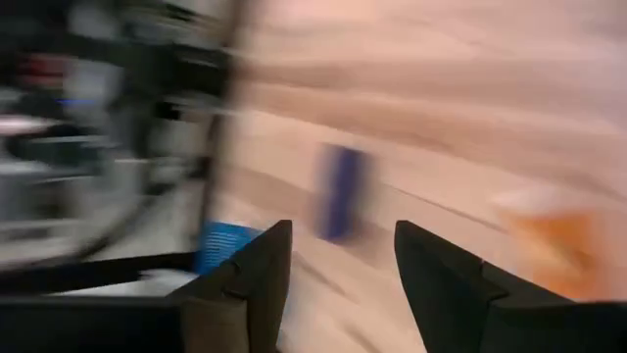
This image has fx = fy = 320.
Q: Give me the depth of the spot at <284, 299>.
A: 91 millimeters
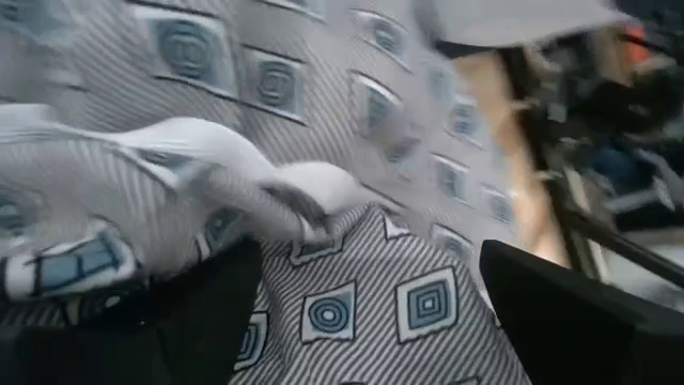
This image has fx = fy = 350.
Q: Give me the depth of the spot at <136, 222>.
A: 66 millimeters
